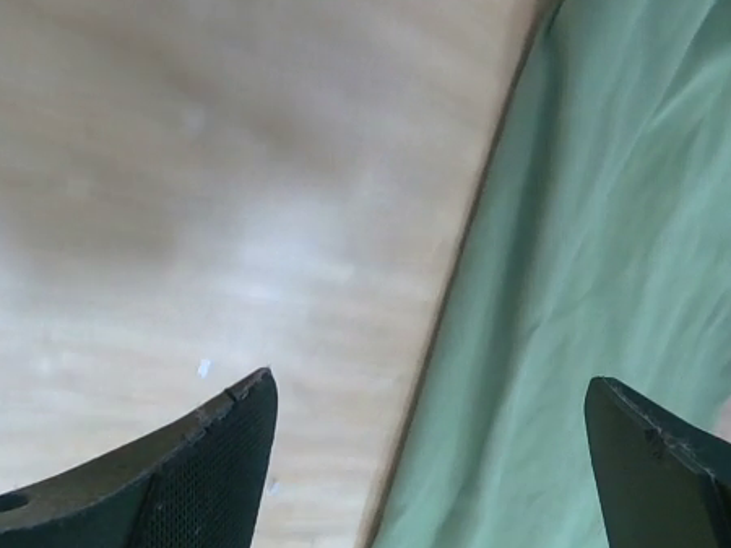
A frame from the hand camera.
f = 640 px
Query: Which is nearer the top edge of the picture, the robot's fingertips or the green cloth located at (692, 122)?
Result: The green cloth located at (692, 122) is nearer the top of the picture than the robot's fingertips.
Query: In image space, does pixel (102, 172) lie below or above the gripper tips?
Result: In the image, pixel (102, 172) is above the gripper tips.
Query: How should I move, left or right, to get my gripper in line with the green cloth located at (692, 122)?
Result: Going by the photo, right.
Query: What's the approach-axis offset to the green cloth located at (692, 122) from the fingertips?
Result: Roughly 0.122 m ahead of the tips.
